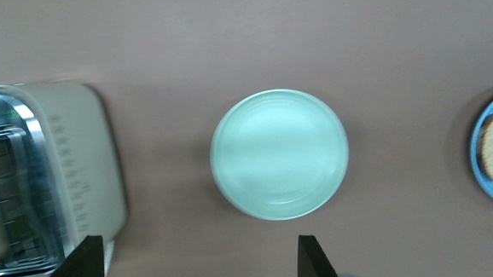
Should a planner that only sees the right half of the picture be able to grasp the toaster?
no
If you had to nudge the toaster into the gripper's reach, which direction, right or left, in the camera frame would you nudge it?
right
